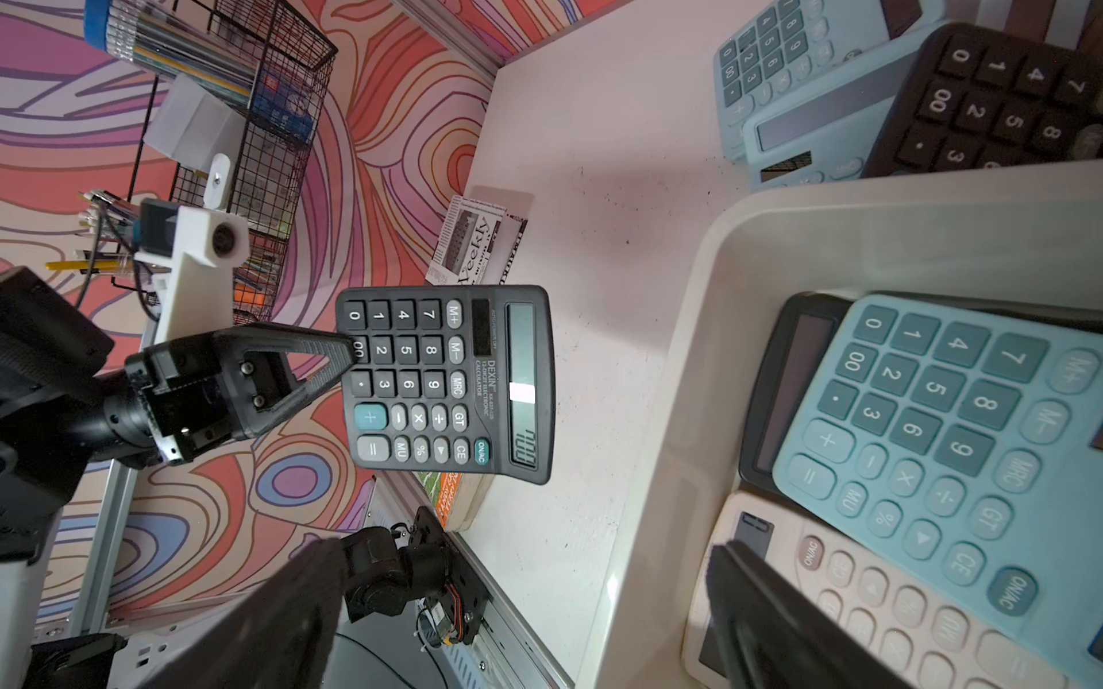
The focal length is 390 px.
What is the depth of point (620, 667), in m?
0.222
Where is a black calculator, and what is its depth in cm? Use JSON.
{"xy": [450, 379], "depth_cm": 26.3}
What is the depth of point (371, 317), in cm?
26.2
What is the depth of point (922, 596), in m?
0.195
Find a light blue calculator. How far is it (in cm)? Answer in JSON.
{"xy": [940, 453], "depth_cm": 18.4}
